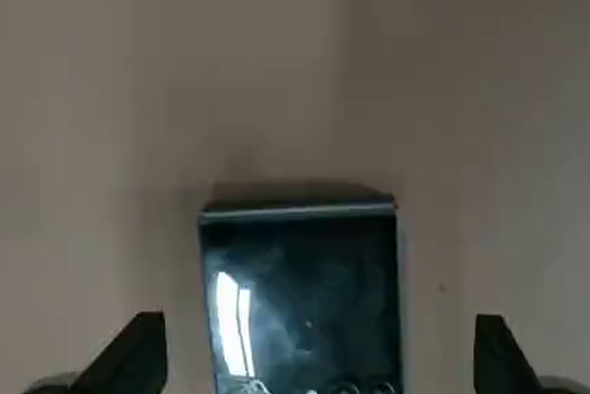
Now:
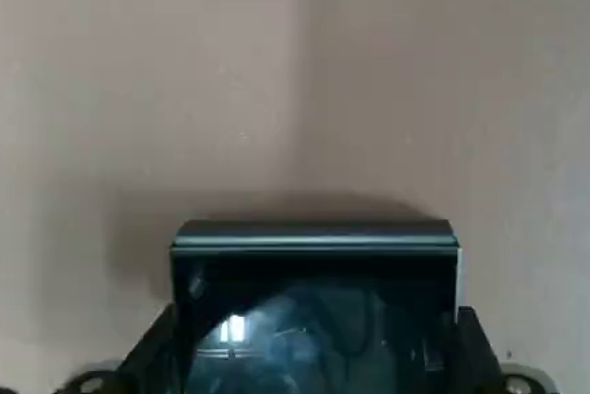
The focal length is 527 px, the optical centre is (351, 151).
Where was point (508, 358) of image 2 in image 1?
[439, 291]
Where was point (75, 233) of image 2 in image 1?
[114, 217]
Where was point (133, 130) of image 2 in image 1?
[154, 139]
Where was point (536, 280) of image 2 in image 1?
[454, 235]
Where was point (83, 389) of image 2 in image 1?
on the gripper
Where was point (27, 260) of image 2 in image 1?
[79, 239]
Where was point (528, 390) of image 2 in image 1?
on the gripper
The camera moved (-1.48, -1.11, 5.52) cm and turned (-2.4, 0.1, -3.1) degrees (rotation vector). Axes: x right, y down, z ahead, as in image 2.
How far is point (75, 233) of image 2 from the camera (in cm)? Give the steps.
Same point in image 1: (114, 217)
Lens distortion: small
Corrected for the turn = (114, 217) rotated by (2.4, -0.1, 3.1) degrees = (111, 182)
Shift in y = 182 - 233 = -51 px
Pixels from centre = 182 - 151 = 31 px
Depth = (focal length · move down - pixels from centre · move ahead) / shift = (527 · (-1.11) - 31 · 5.52) / (-51) = (-584.97 - 171.12) / (-51) = -756.09 / (-51) = 14.8 cm
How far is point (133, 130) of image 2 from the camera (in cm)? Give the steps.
Same point in image 1: (154, 139)
Lens distortion: small
Corrected for the turn = (154, 139) rotated by (2.4, -0.1, 3.1) degrees = (154, 106)
Shift in y = 106 - 130 = -24 px
Pixels from centre = 106 - 151 = -45 px
Depth = (focal length · move down - pixels from centre · move ahead) / shift = (527 · (-1.11) - (-45) · 5.52) / (-24) = (-584.97 - (-248.4)) / (-24) = -336.57 / (-24) = 14.0 cm
